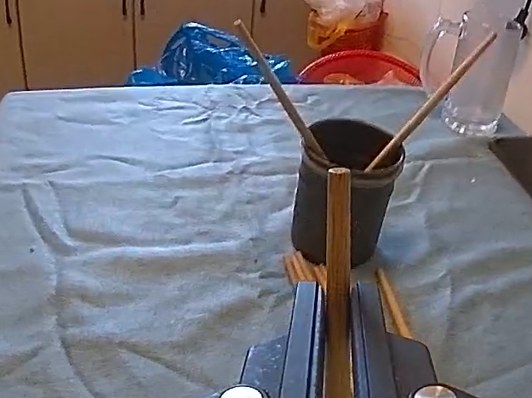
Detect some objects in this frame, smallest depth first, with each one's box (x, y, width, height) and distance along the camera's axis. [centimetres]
dark gray cup: [291, 119, 114, 148], 44.0 cm
clear glass pitcher: [420, 10, 101, 127], 67.5 cm
blue plastic bag: [125, 22, 171, 64], 102.7 cm
red plastic basket: [298, 50, 122, 35], 116.9 cm

